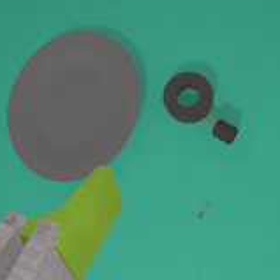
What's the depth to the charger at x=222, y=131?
The range from the camera to the charger at x=222, y=131 is 14.0 in.
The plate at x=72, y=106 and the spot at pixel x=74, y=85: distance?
The vector from the plate at x=72, y=106 to the spot at pixel x=74, y=85 has a length of 1.3 in.
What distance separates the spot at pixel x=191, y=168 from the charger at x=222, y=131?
The distance from the spot at pixel x=191, y=168 to the charger at x=222, y=131 is 2.6 in.
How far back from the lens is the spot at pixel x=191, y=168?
The camera is separated from the spot at pixel x=191, y=168 by 15.1 in.
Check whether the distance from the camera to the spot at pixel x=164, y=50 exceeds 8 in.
yes
